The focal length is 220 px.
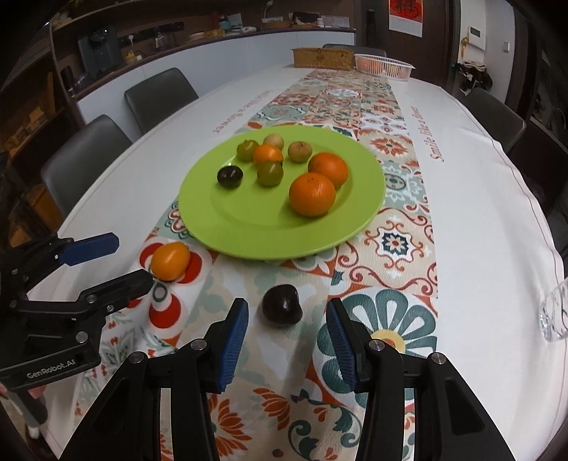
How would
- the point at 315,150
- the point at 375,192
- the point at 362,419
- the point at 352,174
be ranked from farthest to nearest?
the point at 315,150 → the point at 352,174 → the point at 375,192 → the point at 362,419

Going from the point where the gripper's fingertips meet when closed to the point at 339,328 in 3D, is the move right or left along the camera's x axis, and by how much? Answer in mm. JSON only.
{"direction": "right", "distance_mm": 22}

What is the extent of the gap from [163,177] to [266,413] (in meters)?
0.316

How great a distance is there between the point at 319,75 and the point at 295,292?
77.0 centimetres

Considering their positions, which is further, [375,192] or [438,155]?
[438,155]

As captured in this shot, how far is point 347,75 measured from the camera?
1.959 feet

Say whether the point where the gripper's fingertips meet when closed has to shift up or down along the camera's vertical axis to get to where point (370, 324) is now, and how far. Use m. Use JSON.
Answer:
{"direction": "down", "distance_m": 0.021}

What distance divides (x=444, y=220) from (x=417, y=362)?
0.182 m

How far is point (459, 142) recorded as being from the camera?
0.971 feet

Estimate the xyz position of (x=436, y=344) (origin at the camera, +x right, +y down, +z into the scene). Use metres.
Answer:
(0.111, 0.075, 0.123)

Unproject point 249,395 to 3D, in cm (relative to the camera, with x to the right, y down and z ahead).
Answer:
(-2.5, 10.0, 11.8)

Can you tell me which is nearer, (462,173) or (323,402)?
(323,402)

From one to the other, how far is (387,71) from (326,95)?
19.22 inches

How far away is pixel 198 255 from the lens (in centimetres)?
18.7

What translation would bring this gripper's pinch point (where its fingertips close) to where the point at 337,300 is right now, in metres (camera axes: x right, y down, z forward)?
(0.026, -0.006, -0.015)

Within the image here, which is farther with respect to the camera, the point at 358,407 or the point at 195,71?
the point at 195,71

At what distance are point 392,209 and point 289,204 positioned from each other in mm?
103

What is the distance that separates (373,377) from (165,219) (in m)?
0.243

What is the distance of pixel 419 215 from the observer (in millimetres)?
194

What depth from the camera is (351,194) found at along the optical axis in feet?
0.650

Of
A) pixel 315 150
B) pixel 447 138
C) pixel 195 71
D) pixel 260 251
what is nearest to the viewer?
pixel 260 251

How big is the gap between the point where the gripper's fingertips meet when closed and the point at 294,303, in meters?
0.009

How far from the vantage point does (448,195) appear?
0.688 feet

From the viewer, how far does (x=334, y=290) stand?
0.522 feet

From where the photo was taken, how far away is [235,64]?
121.8 cm

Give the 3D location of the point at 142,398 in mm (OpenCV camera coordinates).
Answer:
(-46, 49, 45)

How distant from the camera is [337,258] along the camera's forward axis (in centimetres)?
17.4
